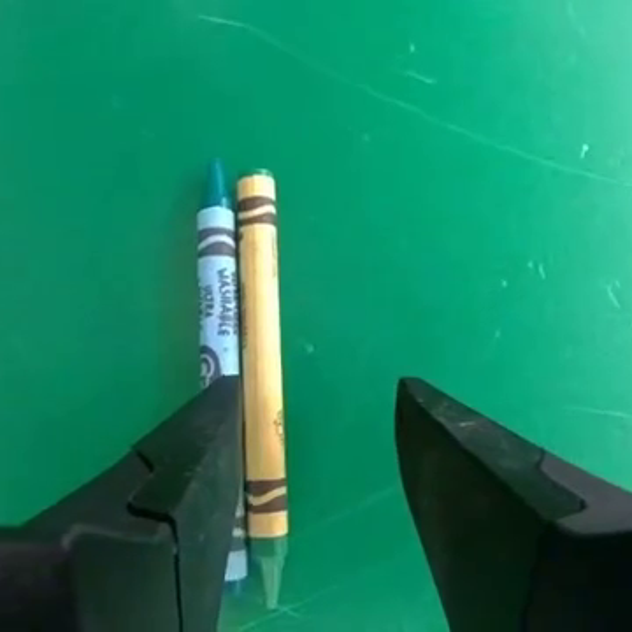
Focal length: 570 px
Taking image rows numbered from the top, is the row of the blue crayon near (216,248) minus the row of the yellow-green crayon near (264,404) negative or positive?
Negative
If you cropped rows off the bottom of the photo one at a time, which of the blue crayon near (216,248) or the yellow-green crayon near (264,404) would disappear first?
The yellow-green crayon
